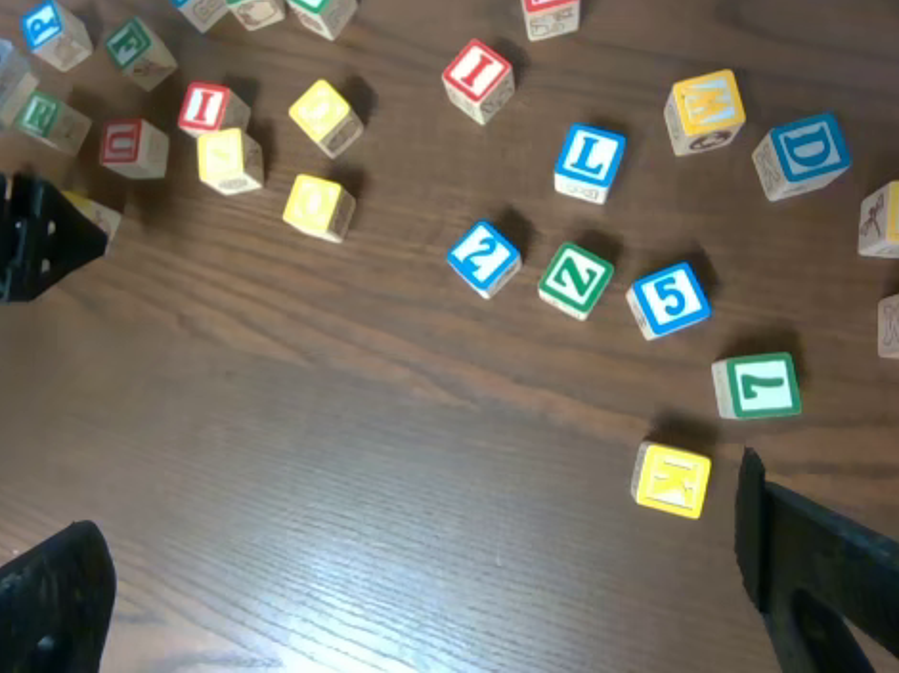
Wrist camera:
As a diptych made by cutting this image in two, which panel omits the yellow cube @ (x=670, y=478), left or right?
Left.

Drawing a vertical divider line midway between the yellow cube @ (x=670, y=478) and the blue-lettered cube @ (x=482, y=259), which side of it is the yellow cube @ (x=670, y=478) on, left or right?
Right.

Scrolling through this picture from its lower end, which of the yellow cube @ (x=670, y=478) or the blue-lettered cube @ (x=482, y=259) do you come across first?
The yellow cube.

